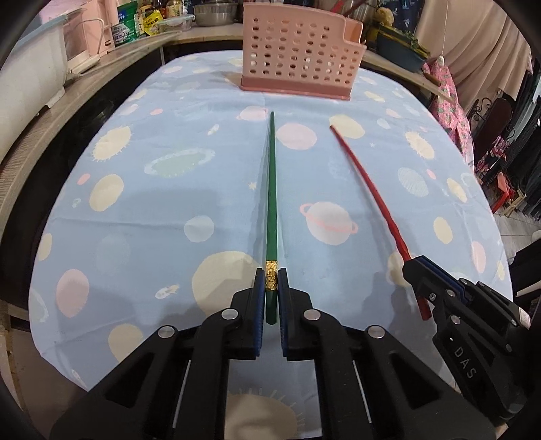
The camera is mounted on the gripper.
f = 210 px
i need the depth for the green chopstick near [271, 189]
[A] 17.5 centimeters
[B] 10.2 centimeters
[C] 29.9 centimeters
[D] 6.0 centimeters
[A]

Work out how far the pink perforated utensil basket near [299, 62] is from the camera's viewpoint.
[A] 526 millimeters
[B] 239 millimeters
[B]

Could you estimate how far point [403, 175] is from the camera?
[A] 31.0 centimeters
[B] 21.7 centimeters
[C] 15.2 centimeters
[B]

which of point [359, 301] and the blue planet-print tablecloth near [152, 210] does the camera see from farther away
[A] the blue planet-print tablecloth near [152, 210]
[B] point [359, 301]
[A]

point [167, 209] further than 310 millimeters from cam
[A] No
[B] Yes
[A]

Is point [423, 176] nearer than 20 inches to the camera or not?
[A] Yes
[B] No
[A]

